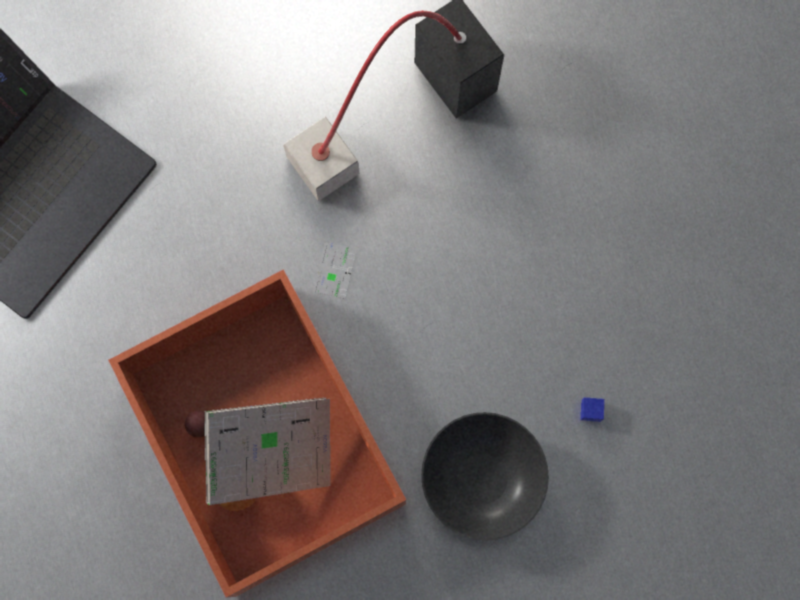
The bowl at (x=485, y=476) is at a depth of 207 cm.
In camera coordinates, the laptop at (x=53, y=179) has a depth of 216 cm.
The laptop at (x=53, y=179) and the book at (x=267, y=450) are 59 cm apart.
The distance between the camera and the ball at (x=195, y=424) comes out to 204 cm.
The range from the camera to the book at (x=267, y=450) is 199 cm.
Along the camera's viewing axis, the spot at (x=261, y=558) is 204 cm out.
